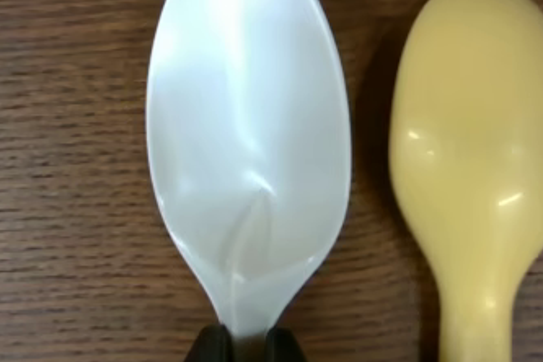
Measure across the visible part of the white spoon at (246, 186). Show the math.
Physical size ≈ 3.5 cm
Edge pixels: (154, 186), (349, 186)
Size in pixels = 349 − 154 = 195 px
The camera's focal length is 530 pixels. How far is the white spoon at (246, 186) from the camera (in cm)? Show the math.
Depth = focal length × physical size ÷ size in pixels = 530 × 3.5 ÷ 195 = 9.5 cm
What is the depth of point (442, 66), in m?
0.088
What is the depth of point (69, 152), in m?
0.102
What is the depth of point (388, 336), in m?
0.098
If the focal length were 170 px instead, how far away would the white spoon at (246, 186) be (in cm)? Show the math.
Depth = focal length × physical size ÷ size in pixels = 170 × 3.5 ÷ 195 = 3.1 cm
